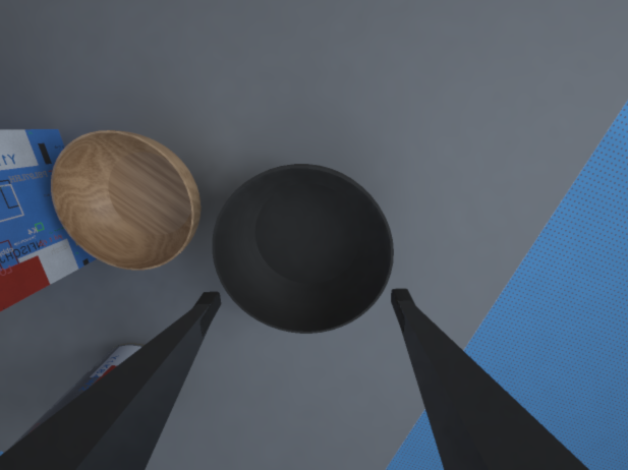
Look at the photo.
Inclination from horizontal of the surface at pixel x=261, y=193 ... 51°
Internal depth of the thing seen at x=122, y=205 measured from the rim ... 1.2 inches
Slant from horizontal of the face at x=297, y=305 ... 65°
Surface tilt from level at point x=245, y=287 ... 76°
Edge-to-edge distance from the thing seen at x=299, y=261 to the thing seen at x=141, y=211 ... 0.7 inches
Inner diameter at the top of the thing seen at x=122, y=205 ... 3.6 inches
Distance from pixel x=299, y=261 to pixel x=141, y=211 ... 4.9 inches
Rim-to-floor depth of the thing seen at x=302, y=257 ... 1.5 inches
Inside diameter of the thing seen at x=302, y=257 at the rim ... 4.4 inches
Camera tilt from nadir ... 20°
